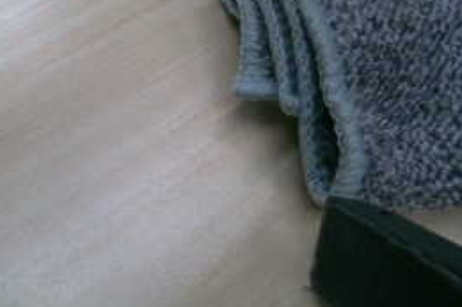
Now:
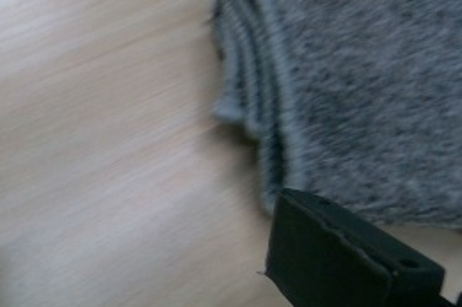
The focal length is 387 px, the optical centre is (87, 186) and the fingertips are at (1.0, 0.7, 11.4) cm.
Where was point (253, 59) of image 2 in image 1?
[278, 18]
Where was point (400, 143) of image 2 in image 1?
out of view
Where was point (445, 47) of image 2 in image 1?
out of view
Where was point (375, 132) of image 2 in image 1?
[446, 88]
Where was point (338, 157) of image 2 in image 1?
[401, 125]
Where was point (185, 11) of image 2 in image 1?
out of view
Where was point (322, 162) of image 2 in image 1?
[380, 134]
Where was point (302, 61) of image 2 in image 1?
[343, 11]
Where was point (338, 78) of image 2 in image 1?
[390, 28]
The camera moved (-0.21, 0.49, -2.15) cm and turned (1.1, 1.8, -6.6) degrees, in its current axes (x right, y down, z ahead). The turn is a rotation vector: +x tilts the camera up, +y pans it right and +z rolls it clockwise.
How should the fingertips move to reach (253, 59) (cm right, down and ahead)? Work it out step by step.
In image 1: (278, 18)
Lens distortion: small
With the camera's turn undone = (278, 18) rotated by (-1.1, -1.8, 6.6) degrees = (279, 51)
Parallax in x = 279 - 253 = 26 px
Pixels from centre = 279 - 87 = 192 px
Depth = (focal length × move right - pixels from centre × move ahead) / parallax = (387 × (-0.21) - 192 × (-2.15)) / 26 = (-81.27 - (-412.8)) / 26 = 331.53 / 26 = 12.8 cm
Right of the camera = (x - centre x) × depth / focal length = (253 - 87) × 12.8 / 387 = 5.5 cm
Down from the camera = (y - centre y) × depth / focal length = (59 - 186) × 12.8 / 387 = -4.2 cm
From the fingertips = (right, down, depth) - fingertips = (5.5, -4.2, 12.8) - (1.0, 0.7, 11.4) = (4.5, -4.9, 1.4) cm
Between the fingers? no
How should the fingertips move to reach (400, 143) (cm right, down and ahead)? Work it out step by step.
In image 1: out of view, so can't triangulate
Depth ≈ 11.8 cm
Right of the camera ≈ 9.7 cm
Down from the camera ≈ -1.3 cm
From the fingertips = (right, down, depth) - fingertips = (9.7, -1.3, 11.8) - (1.0, 0.7, 11.4) = (8.7, -2.0, 0.4) cm
Between the fingers? no
